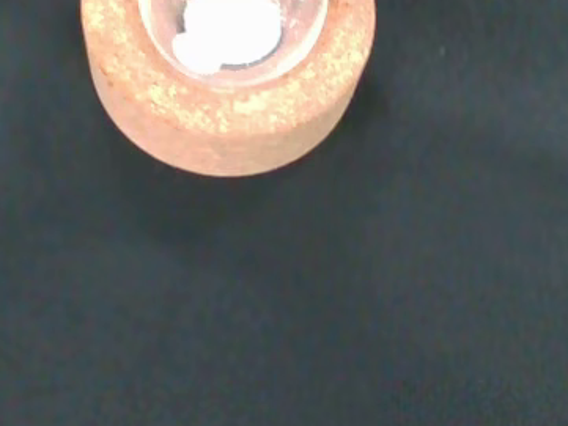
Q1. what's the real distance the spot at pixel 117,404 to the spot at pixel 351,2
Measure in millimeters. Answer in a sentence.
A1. I'd say 123mm.

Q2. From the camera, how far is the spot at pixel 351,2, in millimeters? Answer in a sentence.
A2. Its depth is about 258mm.

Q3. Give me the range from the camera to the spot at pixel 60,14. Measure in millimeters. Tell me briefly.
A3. 279mm or so.

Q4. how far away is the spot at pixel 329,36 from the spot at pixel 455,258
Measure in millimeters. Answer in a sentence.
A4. They're about 72mm apart.

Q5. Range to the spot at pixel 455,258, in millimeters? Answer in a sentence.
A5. It's about 271mm away.

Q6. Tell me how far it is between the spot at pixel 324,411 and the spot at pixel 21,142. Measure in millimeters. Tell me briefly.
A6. Straight line: 110mm.

